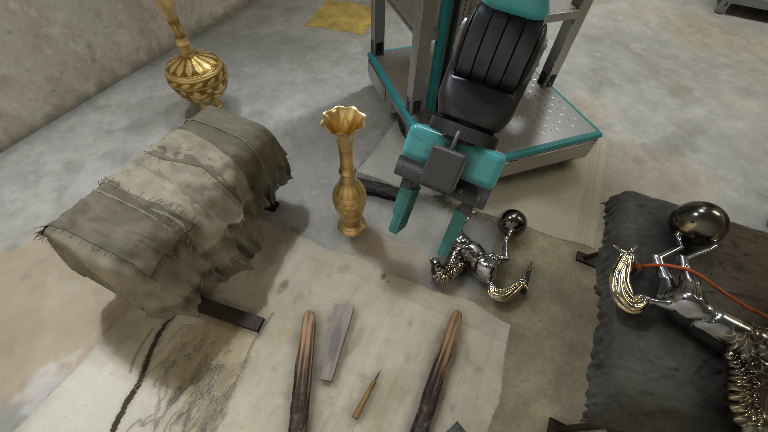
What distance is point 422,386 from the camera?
741 millimetres

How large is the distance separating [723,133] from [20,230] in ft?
7.658

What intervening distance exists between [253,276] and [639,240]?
0.869 m

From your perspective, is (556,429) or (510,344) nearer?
(556,429)

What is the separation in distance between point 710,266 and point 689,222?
0.104 m

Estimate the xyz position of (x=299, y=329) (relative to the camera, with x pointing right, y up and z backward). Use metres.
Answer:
(-0.200, -0.269, -0.804)

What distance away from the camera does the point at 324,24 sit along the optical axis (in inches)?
65.51

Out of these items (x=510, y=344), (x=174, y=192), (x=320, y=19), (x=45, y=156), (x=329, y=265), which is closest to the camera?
(x=174, y=192)

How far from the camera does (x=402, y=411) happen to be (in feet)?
2.337

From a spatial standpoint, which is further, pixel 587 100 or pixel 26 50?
pixel 587 100

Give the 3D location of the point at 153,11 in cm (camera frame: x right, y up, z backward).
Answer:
(-92.6, 82.1, -136.4)

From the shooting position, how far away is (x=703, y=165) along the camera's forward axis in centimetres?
117.4

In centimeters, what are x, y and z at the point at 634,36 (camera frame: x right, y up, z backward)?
(125.0, 89.6, -169.5)

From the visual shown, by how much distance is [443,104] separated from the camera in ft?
1.031

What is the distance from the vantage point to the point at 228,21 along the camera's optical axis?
1.653 meters

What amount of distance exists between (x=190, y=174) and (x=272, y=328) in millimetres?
391

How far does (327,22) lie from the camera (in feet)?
5.499

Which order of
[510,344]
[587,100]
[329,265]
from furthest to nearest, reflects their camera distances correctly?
1. [587,100]
2. [329,265]
3. [510,344]

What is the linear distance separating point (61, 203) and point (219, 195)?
0.664 meters

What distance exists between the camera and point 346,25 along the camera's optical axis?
166.5 centimetres

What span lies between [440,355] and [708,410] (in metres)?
0.434

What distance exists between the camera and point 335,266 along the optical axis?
902mm

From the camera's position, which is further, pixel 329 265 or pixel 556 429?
pixel 329 265
